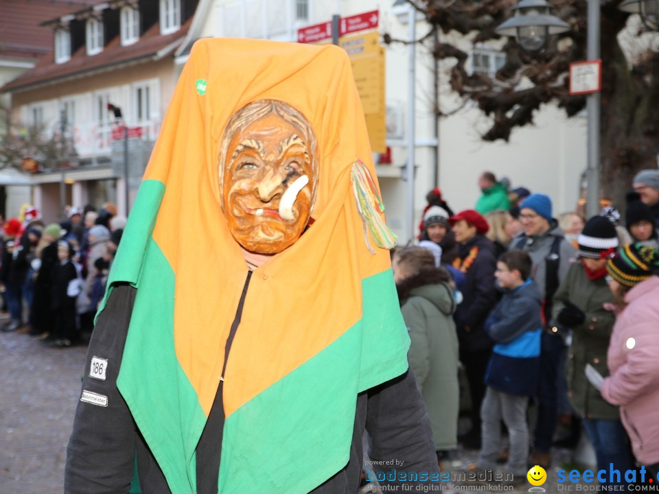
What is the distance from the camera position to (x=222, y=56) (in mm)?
2051

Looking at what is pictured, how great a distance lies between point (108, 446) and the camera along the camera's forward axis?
189cm

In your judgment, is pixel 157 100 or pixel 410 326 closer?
pixel 410 326

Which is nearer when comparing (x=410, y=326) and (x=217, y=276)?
(x=217, y=276)

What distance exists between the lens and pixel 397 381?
2097 mm

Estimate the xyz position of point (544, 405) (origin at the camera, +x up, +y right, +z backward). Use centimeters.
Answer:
(-115, 156, -617)

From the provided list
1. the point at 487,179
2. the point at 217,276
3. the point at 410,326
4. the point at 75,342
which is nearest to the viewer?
the point at 217,276

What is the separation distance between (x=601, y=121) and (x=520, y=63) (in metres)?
1.26

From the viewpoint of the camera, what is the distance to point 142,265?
195 cm

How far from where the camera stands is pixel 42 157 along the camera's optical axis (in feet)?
84.3

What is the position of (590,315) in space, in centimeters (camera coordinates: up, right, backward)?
(-43, 163, -531)

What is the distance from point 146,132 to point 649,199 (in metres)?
21.5

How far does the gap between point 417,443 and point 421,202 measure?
19.1 metres

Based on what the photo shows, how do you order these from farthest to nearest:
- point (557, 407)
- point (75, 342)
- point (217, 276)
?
1. point (75, 342)
2. point (557, 407)
3. point (217, 276)

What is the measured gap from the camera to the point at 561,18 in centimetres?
965

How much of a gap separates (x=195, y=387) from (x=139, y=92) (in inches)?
1081

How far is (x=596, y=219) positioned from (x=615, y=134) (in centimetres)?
494

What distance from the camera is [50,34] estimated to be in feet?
109

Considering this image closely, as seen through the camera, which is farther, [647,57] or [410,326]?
[647,57]

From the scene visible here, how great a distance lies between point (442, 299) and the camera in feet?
18.2

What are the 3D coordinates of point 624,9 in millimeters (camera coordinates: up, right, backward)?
(2042, 2531, -7288)

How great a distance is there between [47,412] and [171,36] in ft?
66.8

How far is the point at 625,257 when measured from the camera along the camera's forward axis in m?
4.60
